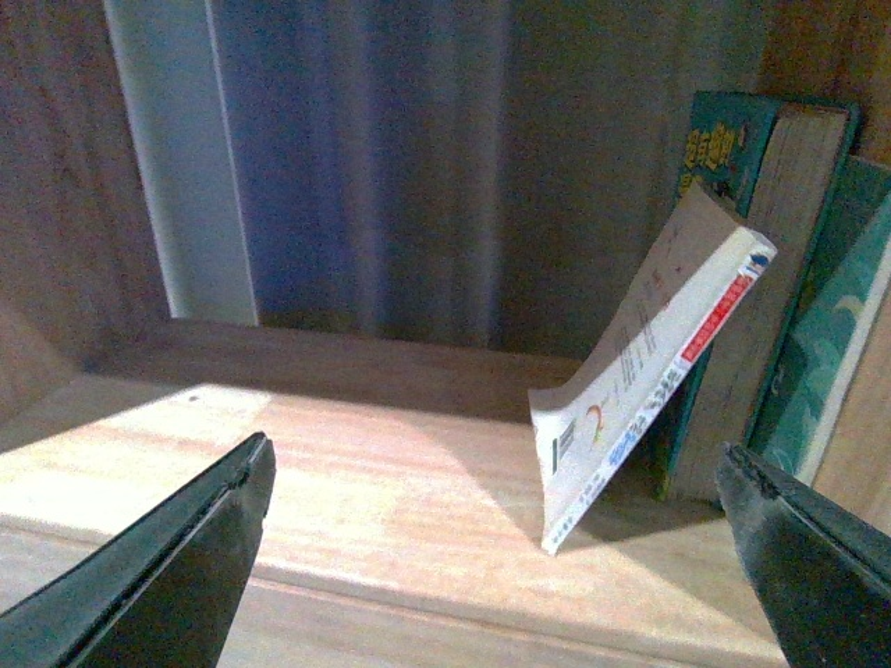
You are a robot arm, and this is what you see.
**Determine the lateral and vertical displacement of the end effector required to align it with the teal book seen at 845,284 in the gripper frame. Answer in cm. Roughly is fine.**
The sideways and vertical offset from the gripper's axis to the teal book seen at 845,284 is 18 centimeters to the right and 4 centimeters down.

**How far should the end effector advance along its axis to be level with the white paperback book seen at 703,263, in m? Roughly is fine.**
The remaining forward travel before the fingers are even with the white paperback book seen at 703,263 is 0.20 meters.

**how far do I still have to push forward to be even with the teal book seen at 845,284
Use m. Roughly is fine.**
Counting only the direction the gripper points, the teal book seen at 845,284 is ahead of the jaw tips by 0.16 meters.

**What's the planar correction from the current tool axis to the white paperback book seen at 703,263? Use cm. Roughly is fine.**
To center the white paperback book seen at 703,263 on the tool axis, the gripper moves 13 centimeters to the right and 4 centimeters down.

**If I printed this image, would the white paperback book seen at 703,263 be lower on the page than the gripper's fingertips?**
No.

